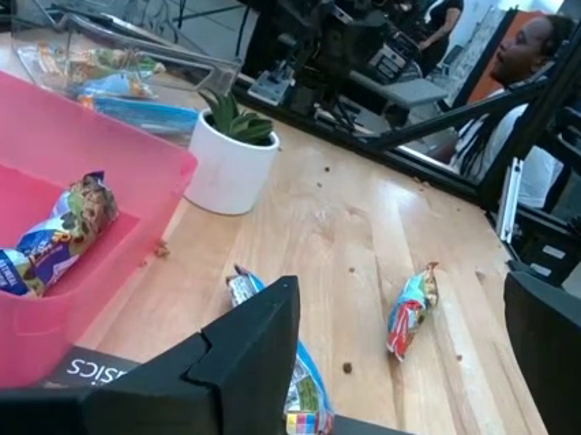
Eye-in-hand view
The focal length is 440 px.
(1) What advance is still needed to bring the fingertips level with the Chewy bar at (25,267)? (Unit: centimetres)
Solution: 10.7 centimetres
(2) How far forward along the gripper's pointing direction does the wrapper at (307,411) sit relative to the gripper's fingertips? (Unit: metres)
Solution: 0.092 metres
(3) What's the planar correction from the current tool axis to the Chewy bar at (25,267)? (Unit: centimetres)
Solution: left: 18.4 centimetres, down: 5.0 centimetres
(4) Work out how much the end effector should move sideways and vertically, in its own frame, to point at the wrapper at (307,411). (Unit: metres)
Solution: left: 0.038 metres, down: 0.130 metres
